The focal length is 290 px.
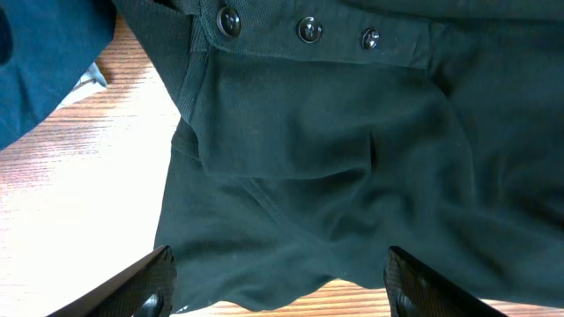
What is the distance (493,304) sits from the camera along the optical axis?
0.28m

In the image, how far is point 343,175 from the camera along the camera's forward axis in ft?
0.64

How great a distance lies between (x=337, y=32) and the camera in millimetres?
139

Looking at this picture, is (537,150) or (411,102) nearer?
(411,102)

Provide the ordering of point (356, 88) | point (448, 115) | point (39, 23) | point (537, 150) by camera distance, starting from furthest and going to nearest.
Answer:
point (537, 150)
point (448, 115)
point (356, 88)
point (39, 23)

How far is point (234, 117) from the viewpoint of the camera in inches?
5.98

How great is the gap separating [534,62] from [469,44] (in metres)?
0.05

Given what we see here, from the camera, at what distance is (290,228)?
0.670 ft

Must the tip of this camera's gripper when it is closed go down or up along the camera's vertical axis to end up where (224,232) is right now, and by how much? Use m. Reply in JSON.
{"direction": "down", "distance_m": 0.020}

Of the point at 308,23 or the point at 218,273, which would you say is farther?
the point at 218,273

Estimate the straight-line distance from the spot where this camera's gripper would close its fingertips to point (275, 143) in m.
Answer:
0.09

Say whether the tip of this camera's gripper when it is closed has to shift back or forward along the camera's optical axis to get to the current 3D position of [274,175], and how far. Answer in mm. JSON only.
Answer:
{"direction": "forward", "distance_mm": 83}

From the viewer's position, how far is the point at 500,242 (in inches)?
9.49

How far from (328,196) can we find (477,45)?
13.3 centimetres

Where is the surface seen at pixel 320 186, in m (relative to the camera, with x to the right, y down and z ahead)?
(0.026, 0.018, 0.195)

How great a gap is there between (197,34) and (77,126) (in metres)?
0.12

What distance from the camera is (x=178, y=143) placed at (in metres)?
0.19

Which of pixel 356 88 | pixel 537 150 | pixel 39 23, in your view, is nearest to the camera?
pixel 39 23

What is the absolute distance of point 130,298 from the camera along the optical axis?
0.225ft

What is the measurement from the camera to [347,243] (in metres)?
0.21

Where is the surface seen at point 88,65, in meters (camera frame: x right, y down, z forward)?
(-0.090, -0.044, 0.131)

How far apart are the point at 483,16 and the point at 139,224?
0.889 ft

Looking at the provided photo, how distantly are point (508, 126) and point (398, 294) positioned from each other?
0.18 metres

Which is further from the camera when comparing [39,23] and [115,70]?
[115,70]

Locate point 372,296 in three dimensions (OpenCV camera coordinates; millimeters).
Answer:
(83, 127, 263)

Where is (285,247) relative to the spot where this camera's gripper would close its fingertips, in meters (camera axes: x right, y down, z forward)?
(0.003, 0.034, 0.122)

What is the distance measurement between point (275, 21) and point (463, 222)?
0.21 meters
